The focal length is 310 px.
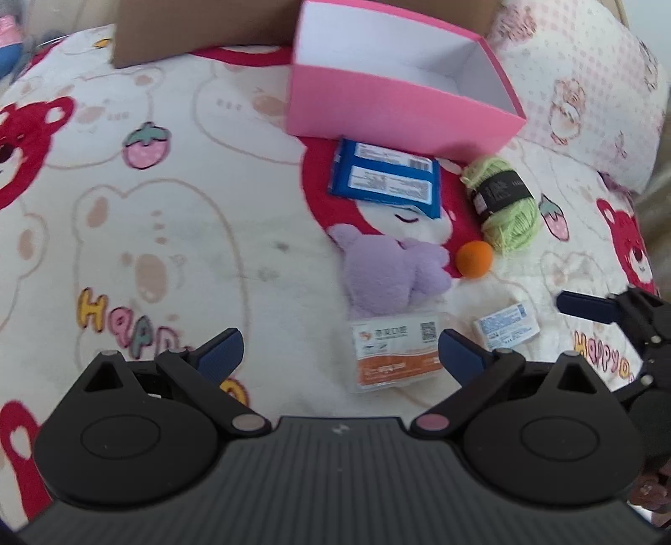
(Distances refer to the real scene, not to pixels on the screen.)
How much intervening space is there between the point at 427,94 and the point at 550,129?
0.333 m

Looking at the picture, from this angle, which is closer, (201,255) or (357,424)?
(357,424)

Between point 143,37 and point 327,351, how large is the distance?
49.6 cm

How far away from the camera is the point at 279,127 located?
345mm

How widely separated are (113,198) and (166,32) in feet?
0.900

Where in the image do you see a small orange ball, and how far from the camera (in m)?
(475, 259), 0.305 m

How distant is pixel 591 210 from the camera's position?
0.431 metres

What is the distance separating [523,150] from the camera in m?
0.434

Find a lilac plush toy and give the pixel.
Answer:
(386,268)

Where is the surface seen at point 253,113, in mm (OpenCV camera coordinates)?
(-105, -180, 346)

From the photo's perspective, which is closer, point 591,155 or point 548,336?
point 548,336

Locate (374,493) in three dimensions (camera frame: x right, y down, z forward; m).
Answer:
(0.006, 0.039, 0.042)

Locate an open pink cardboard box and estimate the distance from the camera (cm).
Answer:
[390,105], 29.7 cm

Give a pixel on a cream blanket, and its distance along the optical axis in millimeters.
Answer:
[176, 235], 267 millimeters

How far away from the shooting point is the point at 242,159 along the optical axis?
316 millimetres

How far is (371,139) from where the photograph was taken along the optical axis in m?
0.352

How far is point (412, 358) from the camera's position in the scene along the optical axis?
237 mm

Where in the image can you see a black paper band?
(503,201)

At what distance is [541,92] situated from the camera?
392 mm

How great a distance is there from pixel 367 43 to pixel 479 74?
17.9cm

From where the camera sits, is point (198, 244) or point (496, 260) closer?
point (198, 244)

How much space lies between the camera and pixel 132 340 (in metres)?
0.219
